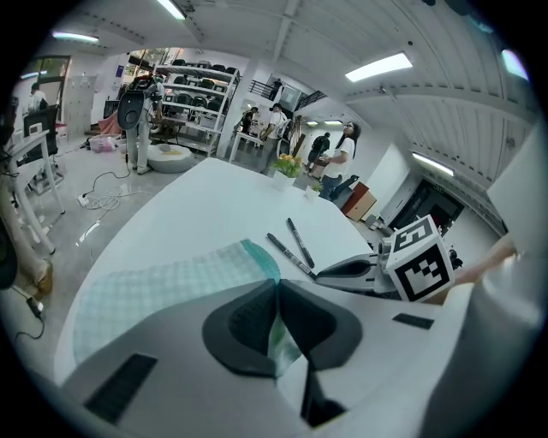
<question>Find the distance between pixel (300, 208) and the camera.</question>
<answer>That's 18.0 in.</answer>
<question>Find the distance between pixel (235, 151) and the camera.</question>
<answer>That's 110.8 in.</answer>
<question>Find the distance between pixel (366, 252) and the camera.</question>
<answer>That's 15.9 in.</answer>
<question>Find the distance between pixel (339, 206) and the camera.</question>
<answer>That's 131.5 in.</answer>
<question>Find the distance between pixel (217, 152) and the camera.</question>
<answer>That's 114.5 in.</answer>
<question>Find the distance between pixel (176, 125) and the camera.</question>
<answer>That's 74.2 in.</answer>
